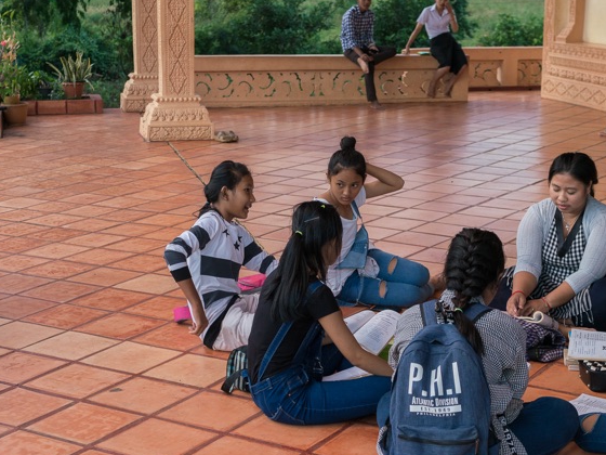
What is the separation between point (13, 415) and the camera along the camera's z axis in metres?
3.84

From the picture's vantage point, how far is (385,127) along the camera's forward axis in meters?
11.0

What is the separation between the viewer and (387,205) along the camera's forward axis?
7148mm

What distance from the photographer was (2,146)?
393 inches

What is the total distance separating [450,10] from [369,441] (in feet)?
32.7

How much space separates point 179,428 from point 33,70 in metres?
10.1

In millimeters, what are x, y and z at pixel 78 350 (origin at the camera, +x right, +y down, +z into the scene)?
(-915, 500, 4490)

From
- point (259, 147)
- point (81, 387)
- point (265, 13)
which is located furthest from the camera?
point (265, 13)

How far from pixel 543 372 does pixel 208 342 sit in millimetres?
1301

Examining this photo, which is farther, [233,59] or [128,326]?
[233,59]

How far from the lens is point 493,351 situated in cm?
311

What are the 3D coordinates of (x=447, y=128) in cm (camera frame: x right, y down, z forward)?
(142, -98, 1095)

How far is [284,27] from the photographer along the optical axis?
973 inches

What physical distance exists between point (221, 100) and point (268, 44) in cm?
1201

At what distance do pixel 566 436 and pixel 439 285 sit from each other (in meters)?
1.78

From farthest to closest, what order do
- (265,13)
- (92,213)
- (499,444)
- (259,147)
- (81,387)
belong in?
(265,13) > (259,147) > (92,213) > (81,387) > (499,444)

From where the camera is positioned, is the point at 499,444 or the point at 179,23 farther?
the point at 179,23

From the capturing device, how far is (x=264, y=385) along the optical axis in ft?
12.0

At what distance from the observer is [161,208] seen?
7173mm

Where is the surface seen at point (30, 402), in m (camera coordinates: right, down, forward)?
(-0.98, 0.63, 3.95)

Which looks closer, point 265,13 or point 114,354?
point 114,354

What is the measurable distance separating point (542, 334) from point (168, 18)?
6.51m

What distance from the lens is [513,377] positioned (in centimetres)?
321
